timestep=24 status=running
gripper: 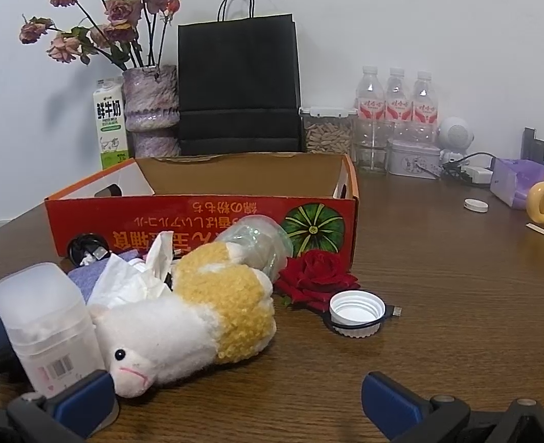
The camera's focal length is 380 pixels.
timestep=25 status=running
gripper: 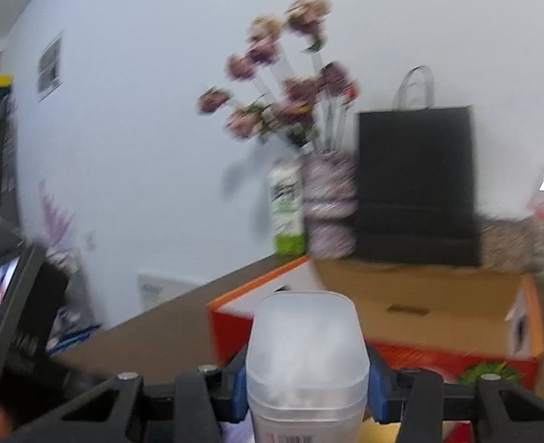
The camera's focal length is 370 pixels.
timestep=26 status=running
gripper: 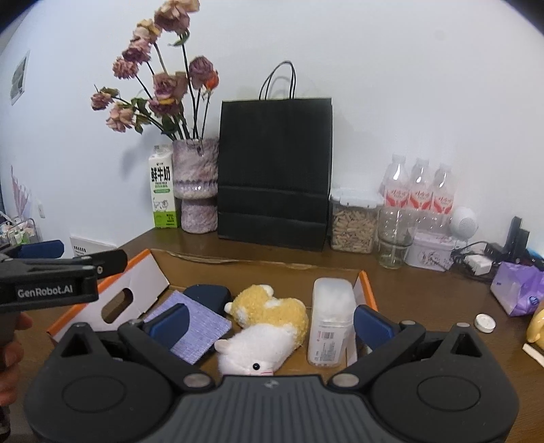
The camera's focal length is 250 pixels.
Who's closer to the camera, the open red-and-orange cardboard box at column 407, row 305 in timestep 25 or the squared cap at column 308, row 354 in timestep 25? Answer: the squared cap
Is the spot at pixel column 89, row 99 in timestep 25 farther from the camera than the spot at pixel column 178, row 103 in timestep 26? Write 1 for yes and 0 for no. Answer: 1
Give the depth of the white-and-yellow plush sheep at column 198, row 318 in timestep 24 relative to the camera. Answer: 20.8 cm
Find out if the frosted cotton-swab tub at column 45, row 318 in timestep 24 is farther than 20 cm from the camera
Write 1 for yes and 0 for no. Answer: 0
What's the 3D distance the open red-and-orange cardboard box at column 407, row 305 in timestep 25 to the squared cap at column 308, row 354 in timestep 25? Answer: 46.4 cm
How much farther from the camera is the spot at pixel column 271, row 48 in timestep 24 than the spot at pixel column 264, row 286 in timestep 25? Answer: 25.2 cm
